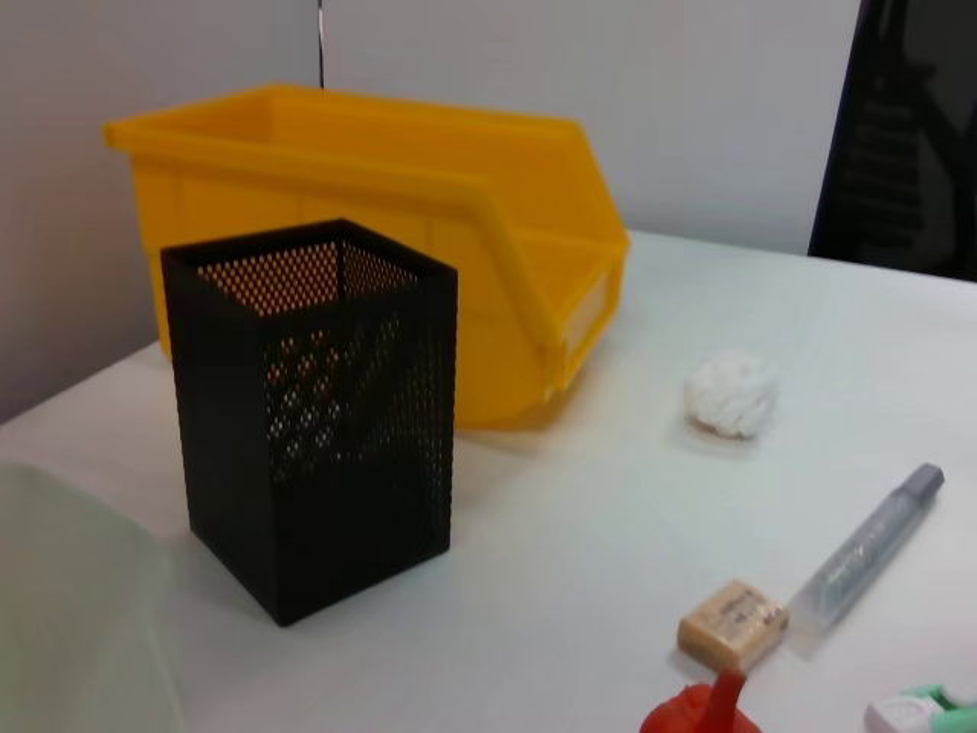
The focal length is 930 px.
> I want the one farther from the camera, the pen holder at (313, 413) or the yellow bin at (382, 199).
the yellow bin
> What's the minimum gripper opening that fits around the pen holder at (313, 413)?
9.6 centimetres
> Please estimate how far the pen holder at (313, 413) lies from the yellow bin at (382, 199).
12.9 centimetres
